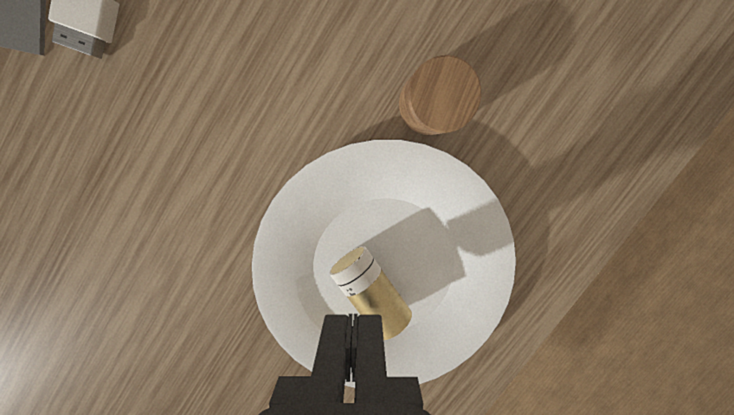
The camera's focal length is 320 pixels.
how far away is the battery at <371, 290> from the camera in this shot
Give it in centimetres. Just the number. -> 17.9
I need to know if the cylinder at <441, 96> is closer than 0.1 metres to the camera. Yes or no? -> No
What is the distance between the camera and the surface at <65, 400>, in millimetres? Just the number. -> 215
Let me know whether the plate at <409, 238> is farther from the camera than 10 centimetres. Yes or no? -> Yes
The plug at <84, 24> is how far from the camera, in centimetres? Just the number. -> 16.4
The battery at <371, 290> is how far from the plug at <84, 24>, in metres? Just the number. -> 0.202
